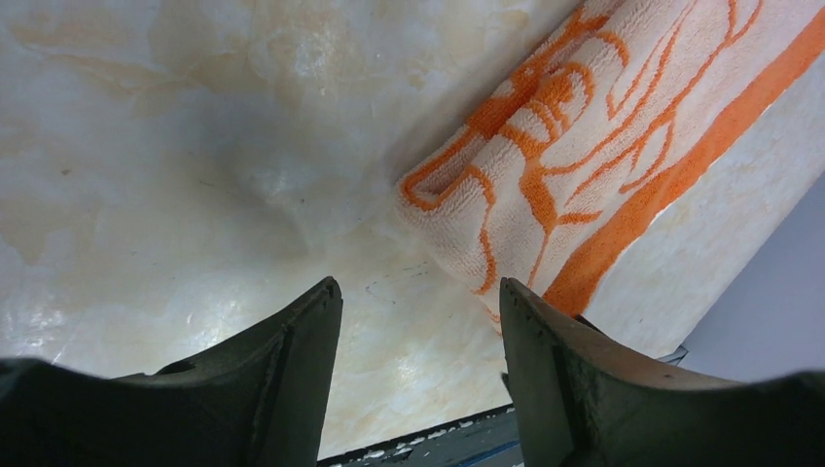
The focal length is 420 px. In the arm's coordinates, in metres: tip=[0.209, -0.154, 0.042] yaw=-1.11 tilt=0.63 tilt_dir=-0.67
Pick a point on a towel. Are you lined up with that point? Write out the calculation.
Towel: at (634, 96)
Where the gripper would land if it went straight down: (373, 240)
Error right in the image ≈ 0.117 m
Error up in the image ≈ 0.046 m
Image right, in the arm's axes = (cos(yaw), sin(yaw)) = (cos(-1.11), sin(-1.11)) = (0.445, -0.896)
Image up, in the arm's axes = (-sin(yaw), cos(yaw)) = (0.896, 0.445)
Move = error right × image right + error up × image up = 0.117 × (0.445, -0.896) + 0.046 × (0.896, 0.445) = (0.093, -0.084) m
New position = tip + move = (0.209, -0.154) + (0.093, -0.084) = (0.302, -0.238) m
Length of the move = √(0.093² + (-0.084)²) = 0.125 m
Lined up (within 0.02 m)? 0.125 ≥ 0.02, so no
